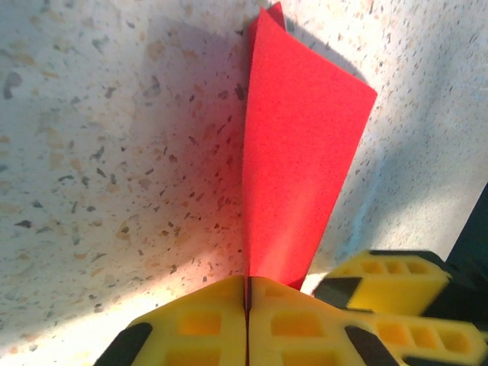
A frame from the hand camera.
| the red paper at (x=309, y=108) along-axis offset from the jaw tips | 0.041 meters |
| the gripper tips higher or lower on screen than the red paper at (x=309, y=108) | lower |
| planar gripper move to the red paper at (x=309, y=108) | right: 0.022 meters and up: 0.048 meters |
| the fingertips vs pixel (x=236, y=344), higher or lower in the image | higher |
